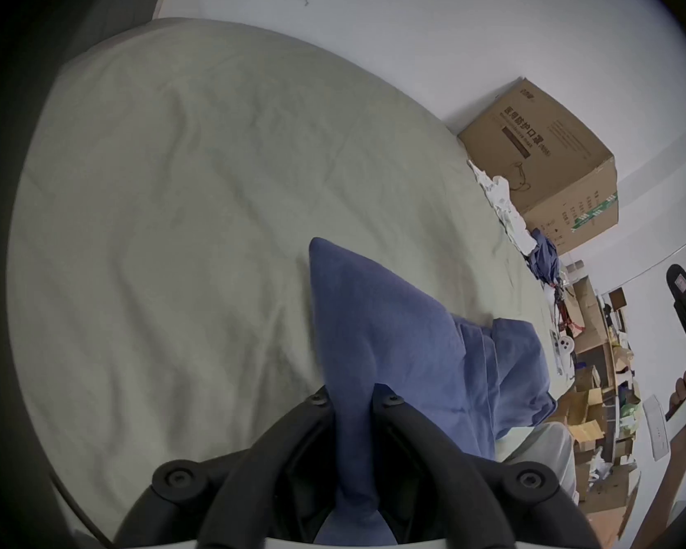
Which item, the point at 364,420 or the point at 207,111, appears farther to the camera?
the point at 207,111

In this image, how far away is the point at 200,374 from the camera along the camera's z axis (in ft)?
0.38

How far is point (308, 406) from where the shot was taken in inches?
3.24

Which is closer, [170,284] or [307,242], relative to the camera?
[170,284]

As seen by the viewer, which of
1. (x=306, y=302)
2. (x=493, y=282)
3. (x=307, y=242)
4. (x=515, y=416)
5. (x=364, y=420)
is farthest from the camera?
(x=493, y=282)

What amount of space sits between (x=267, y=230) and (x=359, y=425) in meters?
0.16

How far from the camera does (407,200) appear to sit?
0.32 metres

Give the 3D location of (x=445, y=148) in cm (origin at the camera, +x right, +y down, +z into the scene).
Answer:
(31.2, -39.7, 61.5)

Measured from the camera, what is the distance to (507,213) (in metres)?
0.60

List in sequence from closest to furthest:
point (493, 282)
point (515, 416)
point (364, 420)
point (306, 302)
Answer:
point (364, 420) → point (306, 302) → point (515, 416) → point (493, 282)

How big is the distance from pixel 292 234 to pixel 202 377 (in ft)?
0.43

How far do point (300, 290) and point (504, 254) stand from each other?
534 mm

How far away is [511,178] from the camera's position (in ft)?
2.23

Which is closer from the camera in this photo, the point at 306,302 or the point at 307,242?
the point at 306,302

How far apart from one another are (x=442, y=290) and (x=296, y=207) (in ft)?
0.65

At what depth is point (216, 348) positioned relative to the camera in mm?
128

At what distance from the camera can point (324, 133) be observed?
290 millimetres

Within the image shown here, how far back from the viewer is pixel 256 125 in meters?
0.23

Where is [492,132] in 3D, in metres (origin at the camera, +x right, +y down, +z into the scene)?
(0.648, -0.646, 0.771)

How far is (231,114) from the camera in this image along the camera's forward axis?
8.63 inches

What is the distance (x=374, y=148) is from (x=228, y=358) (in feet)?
1.18

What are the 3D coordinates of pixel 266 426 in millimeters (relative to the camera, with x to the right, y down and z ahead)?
(-50, 95, 122)

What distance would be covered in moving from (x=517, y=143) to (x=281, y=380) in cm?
107.1
